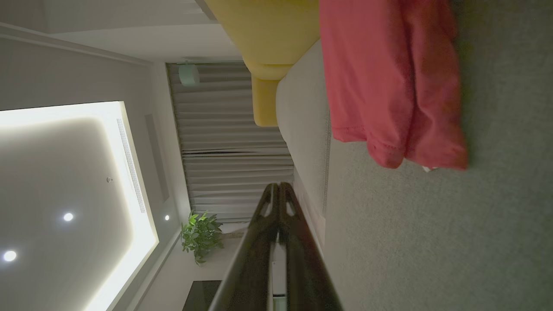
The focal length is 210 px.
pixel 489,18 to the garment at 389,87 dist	2.3 in
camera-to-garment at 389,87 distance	5.4 in
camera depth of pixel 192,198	161.5 in
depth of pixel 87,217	91.6 in
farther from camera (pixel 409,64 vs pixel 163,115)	pixel 163,115
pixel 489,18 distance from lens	4.1 in
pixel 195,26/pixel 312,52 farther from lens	pixel 195,26
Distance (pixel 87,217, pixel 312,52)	115.3 in
